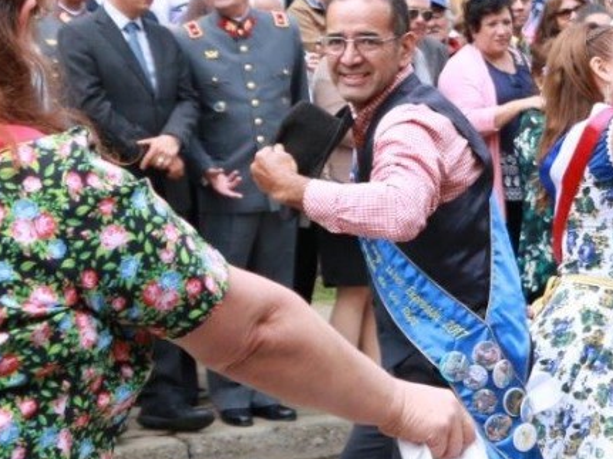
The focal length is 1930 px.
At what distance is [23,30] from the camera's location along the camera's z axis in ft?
7.89

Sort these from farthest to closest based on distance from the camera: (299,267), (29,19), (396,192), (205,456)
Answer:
(299,267) → (205,456) → (396,192) → (29,19)

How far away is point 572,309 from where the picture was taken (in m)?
5.15

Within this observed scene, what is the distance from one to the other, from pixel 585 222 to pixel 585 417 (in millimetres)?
578

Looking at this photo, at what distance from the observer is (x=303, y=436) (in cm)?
799

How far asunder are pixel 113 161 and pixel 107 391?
29 cm

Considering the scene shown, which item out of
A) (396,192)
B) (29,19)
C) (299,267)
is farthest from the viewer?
(299,267)

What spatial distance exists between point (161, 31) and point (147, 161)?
621 millimetres

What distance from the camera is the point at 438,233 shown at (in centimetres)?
442

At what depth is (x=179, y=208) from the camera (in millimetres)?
7990

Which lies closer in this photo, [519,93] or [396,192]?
[396,192]

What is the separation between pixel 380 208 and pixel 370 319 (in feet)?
14.0

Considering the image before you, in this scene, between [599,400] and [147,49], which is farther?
[147,49]

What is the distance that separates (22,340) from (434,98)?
7.70 feet

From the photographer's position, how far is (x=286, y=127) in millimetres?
4454

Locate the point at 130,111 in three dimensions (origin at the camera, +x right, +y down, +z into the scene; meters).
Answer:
(-0.71, -0.48, 7.84)

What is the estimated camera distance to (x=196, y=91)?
8088 millimetres

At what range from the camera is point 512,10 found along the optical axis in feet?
33.5

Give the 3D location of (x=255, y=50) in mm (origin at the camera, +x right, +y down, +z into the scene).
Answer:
(-218, -765, 8250)

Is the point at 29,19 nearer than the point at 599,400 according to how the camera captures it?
Yes

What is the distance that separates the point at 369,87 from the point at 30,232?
7.78 feet

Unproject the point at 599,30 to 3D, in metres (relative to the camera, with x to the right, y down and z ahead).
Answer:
(0.83, -0.56, 5.40)

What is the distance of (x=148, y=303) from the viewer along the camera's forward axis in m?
2.31
